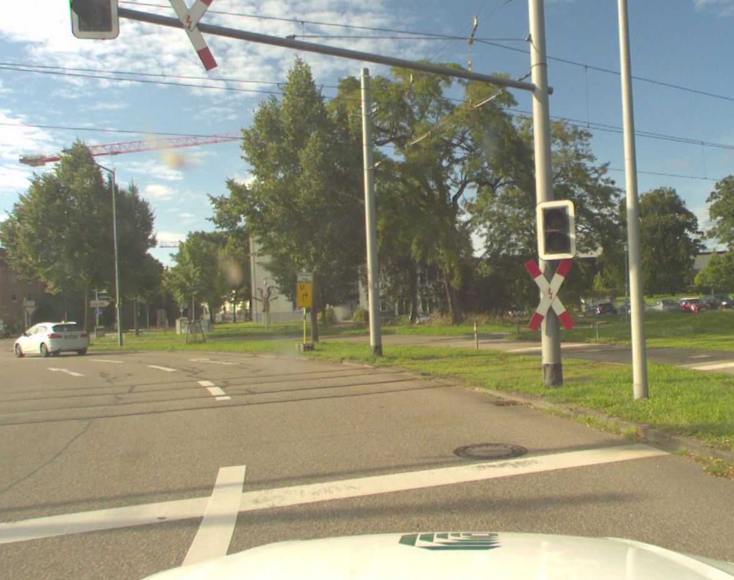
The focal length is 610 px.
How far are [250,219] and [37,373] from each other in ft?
27.1

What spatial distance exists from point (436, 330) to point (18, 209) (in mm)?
24310

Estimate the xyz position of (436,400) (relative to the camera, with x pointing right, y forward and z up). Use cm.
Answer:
(119, 997, -181)

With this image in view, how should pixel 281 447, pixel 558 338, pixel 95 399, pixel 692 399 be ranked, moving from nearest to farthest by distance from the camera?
pixel 281 447 → pixel 692 399 → pixel 95 399 → pixel 558 338

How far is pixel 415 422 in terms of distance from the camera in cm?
802

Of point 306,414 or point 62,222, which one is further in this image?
point 62,222

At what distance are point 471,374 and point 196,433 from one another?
659 cm

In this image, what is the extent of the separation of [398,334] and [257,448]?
2401 centimetres

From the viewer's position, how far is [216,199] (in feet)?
88.0

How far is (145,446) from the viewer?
24.7 feet

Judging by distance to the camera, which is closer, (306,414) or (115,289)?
(306,414)

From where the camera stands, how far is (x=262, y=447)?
23.0 feet

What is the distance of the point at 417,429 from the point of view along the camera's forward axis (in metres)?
7.53

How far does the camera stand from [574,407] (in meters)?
7.98

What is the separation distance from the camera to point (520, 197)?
36.8m

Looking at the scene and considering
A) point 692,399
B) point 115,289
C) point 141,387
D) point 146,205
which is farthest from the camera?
point 146,205

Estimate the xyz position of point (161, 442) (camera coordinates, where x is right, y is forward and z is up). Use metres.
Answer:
(-2.42, 7.65, -1.82)

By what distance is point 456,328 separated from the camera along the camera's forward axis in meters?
30.5

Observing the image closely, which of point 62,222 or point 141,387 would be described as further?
point 62,222

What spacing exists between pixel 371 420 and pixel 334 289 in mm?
30564

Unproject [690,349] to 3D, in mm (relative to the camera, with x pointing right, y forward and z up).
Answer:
(9510, 16677, -1709)

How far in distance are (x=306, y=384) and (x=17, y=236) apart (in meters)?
28.8

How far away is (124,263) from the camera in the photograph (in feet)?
134
